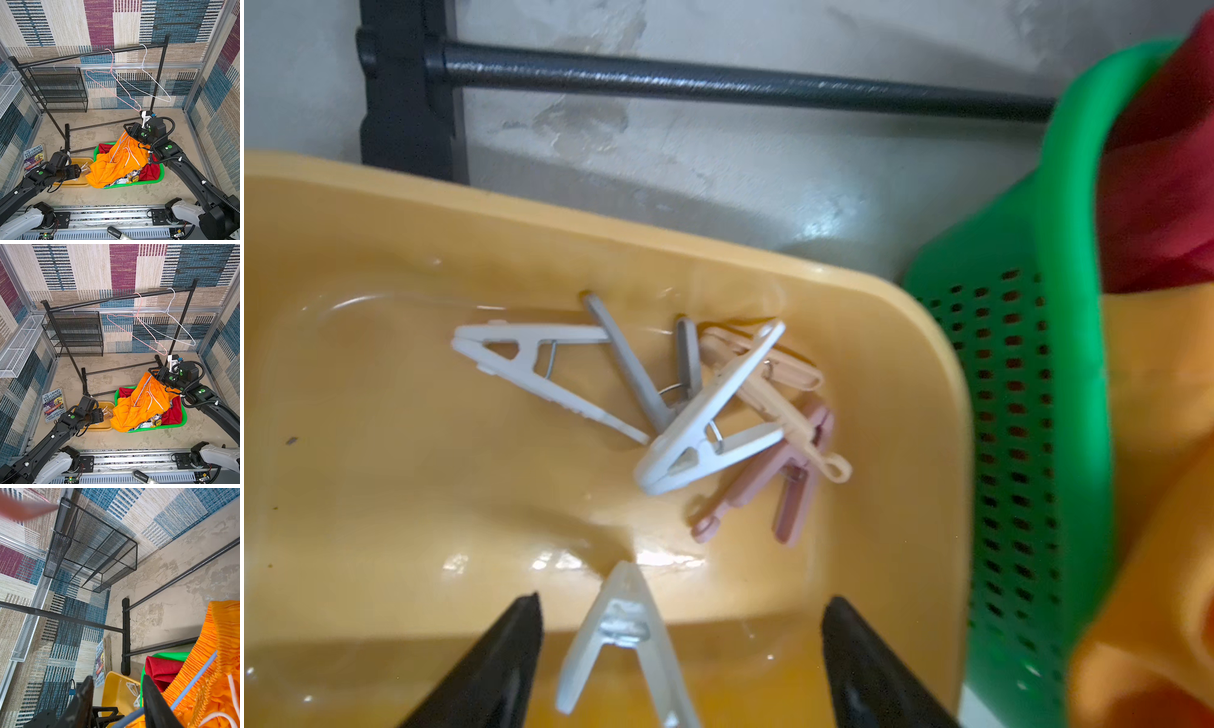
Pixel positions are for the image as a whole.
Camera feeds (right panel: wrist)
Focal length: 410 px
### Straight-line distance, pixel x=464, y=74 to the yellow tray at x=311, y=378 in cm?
They're about 10.4cm apart.

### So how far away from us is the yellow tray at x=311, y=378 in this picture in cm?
11.3cm, roughly.

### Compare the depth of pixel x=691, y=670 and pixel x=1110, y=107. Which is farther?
That would be pixel x=691, y=670.

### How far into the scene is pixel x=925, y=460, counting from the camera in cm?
14.5cm from the camera.

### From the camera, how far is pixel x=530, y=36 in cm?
I'd say 14.4cm.

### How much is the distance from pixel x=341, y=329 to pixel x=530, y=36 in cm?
The distance is about 12.0cm.

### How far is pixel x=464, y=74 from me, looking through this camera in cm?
Depth: 12.4cm.

